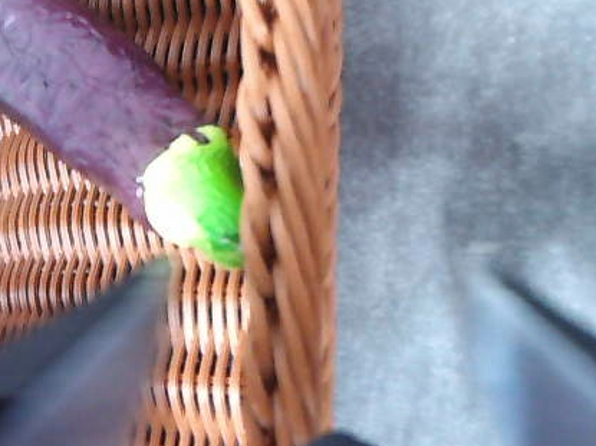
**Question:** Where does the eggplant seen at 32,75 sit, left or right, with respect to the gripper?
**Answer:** left

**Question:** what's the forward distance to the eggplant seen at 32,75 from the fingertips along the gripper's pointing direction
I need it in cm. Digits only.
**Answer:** 4.2

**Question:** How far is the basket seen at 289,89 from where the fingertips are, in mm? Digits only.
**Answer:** 44

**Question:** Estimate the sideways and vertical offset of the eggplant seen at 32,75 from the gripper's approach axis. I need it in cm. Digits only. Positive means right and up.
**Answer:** [-7.4, 3.0]

